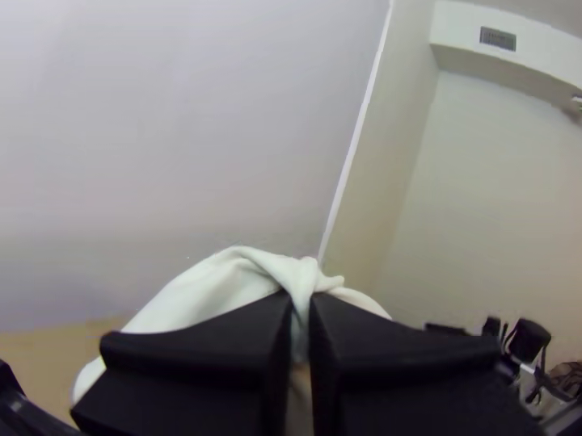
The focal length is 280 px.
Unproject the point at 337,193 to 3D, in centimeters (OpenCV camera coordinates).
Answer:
(18.2, -9.7, 108.4)

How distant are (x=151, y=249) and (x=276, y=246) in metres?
0.44

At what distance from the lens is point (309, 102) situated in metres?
0.79

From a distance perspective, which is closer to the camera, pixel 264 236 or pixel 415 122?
pixel 264 236

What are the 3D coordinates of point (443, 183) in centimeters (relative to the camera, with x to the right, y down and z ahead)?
(98.9, -22.8, 161.6)

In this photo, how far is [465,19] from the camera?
1.13 meters

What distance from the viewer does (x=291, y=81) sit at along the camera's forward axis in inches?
27.49

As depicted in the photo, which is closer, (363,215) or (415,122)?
(363,215)

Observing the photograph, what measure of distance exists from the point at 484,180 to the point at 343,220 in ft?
3.59

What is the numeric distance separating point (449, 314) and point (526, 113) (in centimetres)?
147.1

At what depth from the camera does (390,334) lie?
5.0 centimetres

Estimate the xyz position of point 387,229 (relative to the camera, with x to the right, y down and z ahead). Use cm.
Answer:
(60.5, 7.2, 167.8)

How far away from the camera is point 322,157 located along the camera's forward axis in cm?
93.3

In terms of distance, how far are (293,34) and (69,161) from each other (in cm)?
61.1

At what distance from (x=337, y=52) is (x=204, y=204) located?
63.7 cm

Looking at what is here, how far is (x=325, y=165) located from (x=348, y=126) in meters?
0.19

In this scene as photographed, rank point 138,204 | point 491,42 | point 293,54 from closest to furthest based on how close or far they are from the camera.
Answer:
1. point 138,204
2. point 293,54
3. point 491,42

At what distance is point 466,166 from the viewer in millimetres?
1523

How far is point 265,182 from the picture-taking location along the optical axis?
0.78m

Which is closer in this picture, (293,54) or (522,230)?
(293,54)

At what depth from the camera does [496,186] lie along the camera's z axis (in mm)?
1411

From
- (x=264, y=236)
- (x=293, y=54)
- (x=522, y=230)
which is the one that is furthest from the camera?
(x=522, y=230)

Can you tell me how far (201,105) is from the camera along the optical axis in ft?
1.78
